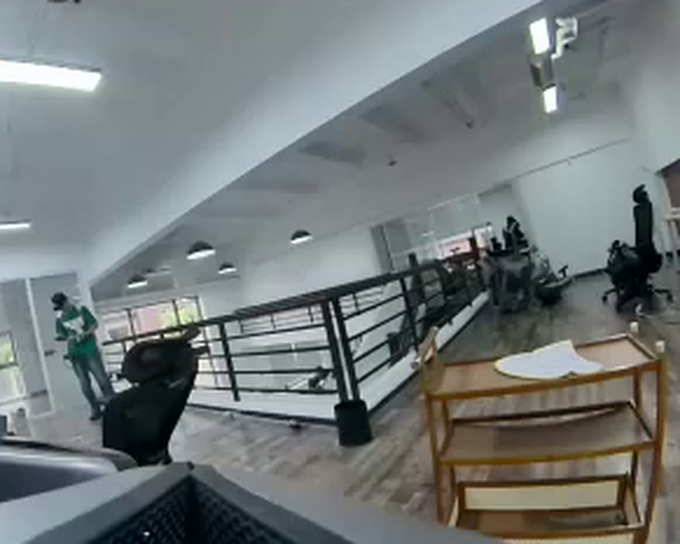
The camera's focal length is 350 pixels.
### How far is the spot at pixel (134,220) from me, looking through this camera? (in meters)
Approximately 4.005 m.

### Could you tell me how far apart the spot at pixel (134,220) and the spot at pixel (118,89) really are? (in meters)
Approximately 1.746 m.

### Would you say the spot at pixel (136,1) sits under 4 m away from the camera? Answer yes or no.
Yes.

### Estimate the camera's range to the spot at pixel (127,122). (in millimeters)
Approximately 3403 mm.

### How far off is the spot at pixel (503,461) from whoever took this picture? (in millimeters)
Approximately 990 mm.

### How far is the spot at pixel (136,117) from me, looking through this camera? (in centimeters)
Approximately 341.0 cm.

